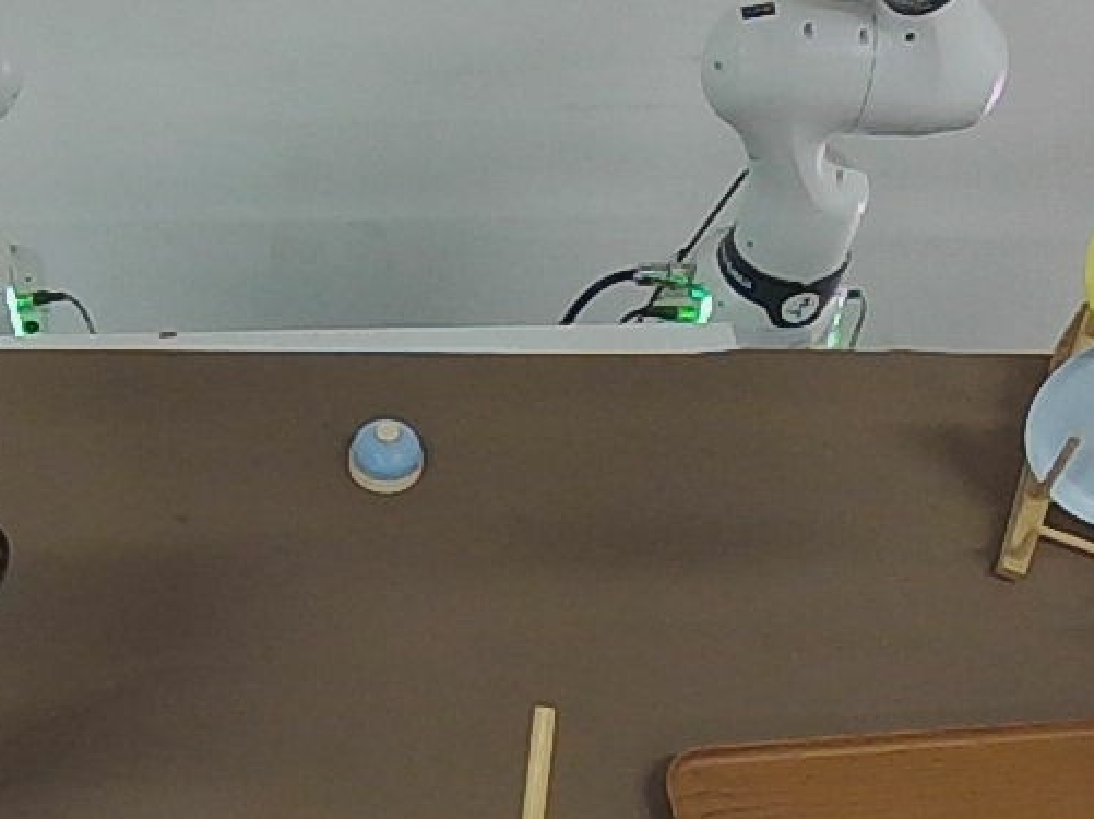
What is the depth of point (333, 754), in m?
1.00
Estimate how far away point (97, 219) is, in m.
1.86
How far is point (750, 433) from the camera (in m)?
1.19
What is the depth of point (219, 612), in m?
1.07
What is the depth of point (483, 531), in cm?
113.0
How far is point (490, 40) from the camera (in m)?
1.67
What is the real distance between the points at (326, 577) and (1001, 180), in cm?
132.4
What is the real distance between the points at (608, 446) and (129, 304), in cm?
101.7
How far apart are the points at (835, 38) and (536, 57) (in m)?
0.65
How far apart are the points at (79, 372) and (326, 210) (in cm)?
75.3
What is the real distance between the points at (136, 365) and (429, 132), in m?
0.74
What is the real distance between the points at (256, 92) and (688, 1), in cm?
54.3
